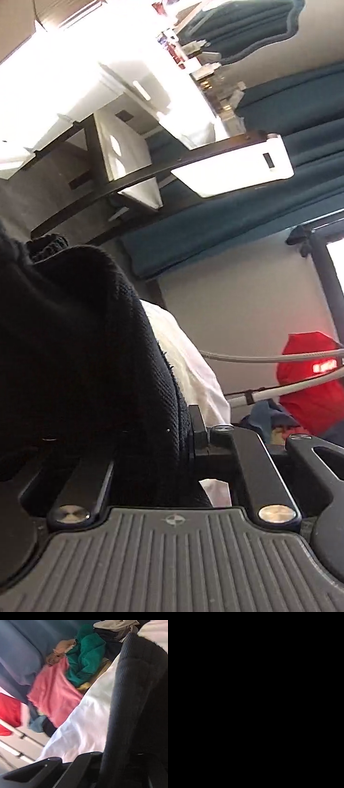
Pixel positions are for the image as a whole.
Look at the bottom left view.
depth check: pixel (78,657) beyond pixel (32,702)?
No
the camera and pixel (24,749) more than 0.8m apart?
Yes
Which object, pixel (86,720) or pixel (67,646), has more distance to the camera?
Pixel (67,646)
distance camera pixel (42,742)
About 1.49m
